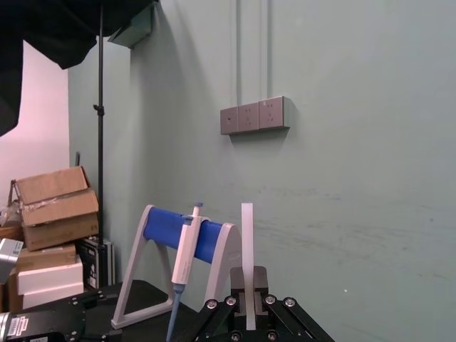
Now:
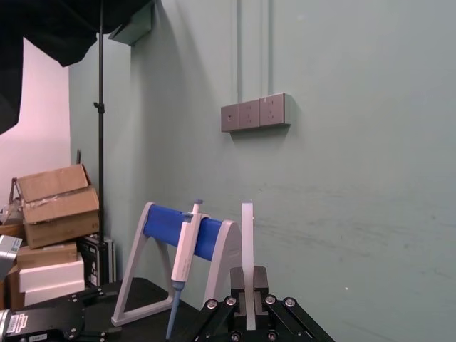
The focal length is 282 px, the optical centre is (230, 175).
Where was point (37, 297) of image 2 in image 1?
[36, 300]
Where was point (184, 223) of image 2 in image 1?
[184, 226]
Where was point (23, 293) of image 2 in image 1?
[22, 296]
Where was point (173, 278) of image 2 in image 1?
[173, 280]
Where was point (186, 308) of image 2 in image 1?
[186, 311]
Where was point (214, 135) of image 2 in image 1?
[213, 138]
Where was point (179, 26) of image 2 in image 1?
[179, 29]
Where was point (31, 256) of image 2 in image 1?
[30, 258]
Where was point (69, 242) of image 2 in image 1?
[68, 244]
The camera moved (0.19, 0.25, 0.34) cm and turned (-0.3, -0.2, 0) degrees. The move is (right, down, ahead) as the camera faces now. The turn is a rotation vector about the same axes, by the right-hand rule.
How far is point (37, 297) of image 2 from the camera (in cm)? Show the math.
Match in image 1: (36, 300)
Lens distortion: small
With the camera's turn undone = (36, 300) rotated by (0.3, 0.2, 0) degrees = (38, 298)
Parallax in x = 38 - 37 = 1 px, too small to triangulate
Estimated depth ≈ 149.4 cm
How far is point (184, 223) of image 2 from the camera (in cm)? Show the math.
Match in image 1: (184, 226)
Lens distortion: small
With the camera's turn undone = (184, 226) rotated by (0.3, 0.2, 0) degrees = (185, 224)
Parallax in x = 185 - 184 = 1 px, too small to triangulate
Estimated depth ≈ 49.8 cm
